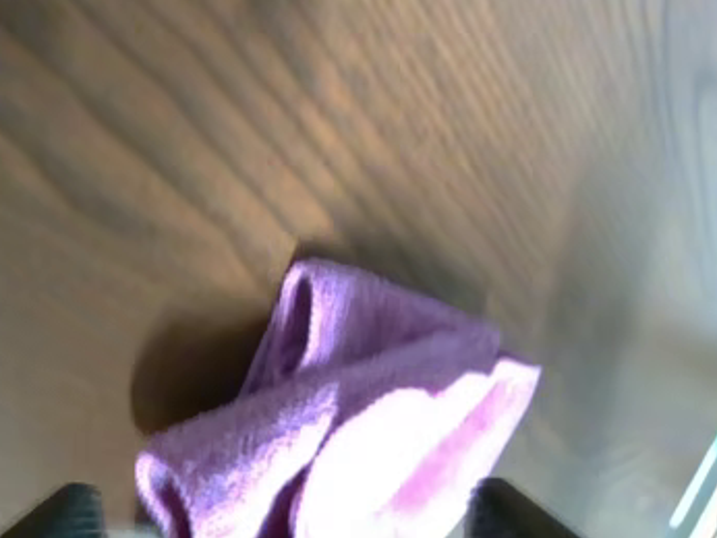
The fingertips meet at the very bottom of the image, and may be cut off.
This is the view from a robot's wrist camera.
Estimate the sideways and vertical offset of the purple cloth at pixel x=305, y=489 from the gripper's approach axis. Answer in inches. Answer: In the tool frame, pointing the fingers straight at the purple cloth at pixel x=305, y=489 calls for a shift of 0.4in to the right and 2.8in down.
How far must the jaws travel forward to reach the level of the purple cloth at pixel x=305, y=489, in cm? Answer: The remaining forward travel before the fingers are even with the purple cloth at pixel x=305, y=489 is 8.0cm.
